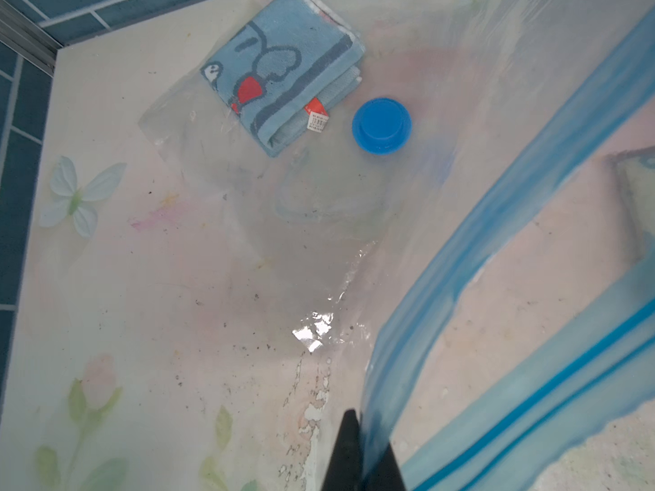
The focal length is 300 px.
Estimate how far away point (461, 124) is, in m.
0.275
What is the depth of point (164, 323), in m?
0.285
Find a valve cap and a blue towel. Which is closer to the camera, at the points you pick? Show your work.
Valve cap: pixel (382, 125), depth ≈ 26.9 cm
Blue towel: pixel (284, 73), depth ≈ 31.9 cm
Comparison: 26.9 < 31.9
Closer: valve cap
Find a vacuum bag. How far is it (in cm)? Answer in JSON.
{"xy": [490, 107], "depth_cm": 27.4}
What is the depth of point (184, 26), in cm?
37.4
